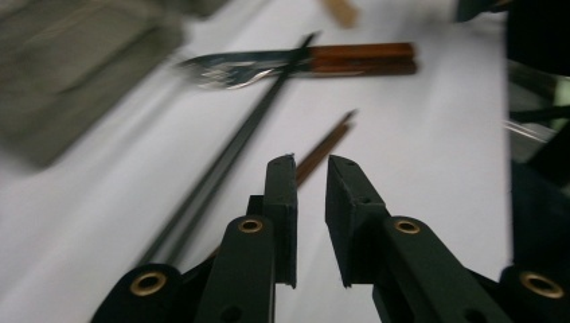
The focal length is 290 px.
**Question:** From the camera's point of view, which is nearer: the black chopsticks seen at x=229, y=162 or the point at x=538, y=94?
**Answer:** black chopsticks seen at x=229, y=162

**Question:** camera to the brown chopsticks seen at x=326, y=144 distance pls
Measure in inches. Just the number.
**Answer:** 7.9

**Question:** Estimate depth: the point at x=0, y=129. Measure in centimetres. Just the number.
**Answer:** 13.4

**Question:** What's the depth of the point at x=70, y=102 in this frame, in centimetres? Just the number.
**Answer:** 15.8

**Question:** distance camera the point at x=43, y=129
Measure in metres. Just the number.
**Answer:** 0.149

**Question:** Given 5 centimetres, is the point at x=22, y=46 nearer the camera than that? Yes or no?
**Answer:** No

